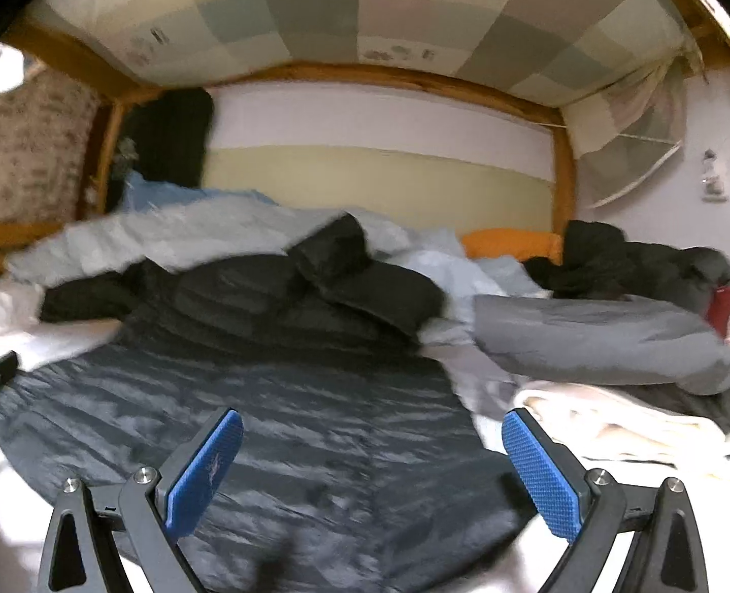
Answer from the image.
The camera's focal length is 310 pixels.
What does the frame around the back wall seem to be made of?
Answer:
It seems to be made of wood.
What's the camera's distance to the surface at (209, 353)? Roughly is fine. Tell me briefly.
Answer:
About 38 centimeters from the camera.
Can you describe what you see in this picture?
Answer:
A dark puffer jacket lies spread out on a white surface in front of two gripper fingers with blue pads, with piles of other fabric behind and beside it and checked cloth hanging overhead.
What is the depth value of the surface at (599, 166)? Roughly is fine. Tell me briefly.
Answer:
It's 82 centimeters away.
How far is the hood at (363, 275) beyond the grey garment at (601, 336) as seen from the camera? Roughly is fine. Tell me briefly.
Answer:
Approximately 40 centimeters.
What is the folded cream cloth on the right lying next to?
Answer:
A grey bundle of fabric
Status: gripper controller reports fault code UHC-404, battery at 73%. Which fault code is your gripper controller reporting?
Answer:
The gripper controller is reporting fault code UHC-404.
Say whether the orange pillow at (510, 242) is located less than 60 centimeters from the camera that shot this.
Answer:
no
